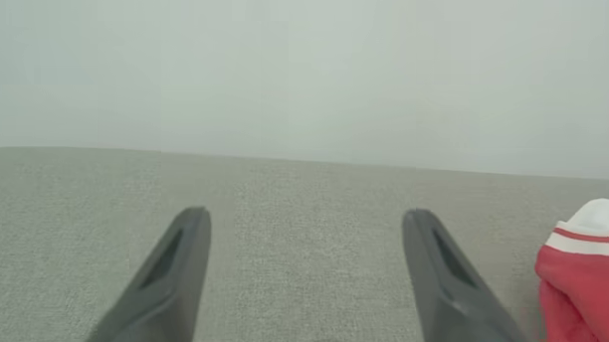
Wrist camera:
The camera's distance to the surface at x=161, y=204 is greater than its distance to the surface at x=562, y=283 by 11.0 centimeters.
From the viewpoint of this photo, the surface at x=456, y=324 is 7.9 centimeters away.
For the surface at x=241, y=309 versus the surface at x=513, y=181, closer to the camera is the surface at x=241, y=309.
The camera is separated from the surface at x=45, y=223 by 32.8 centimeters.
The surface at x=278, y=306 sits 27.0 centimeters from the camera.
Measured in 3D, the distance from the surface at x=278, y=306 to the surface at x=562, y=283 is 15.5 centimeters.
The surface at x=513, y=181 and the surface at x=161, y=204 sit about 33.2 centimeters from each other.
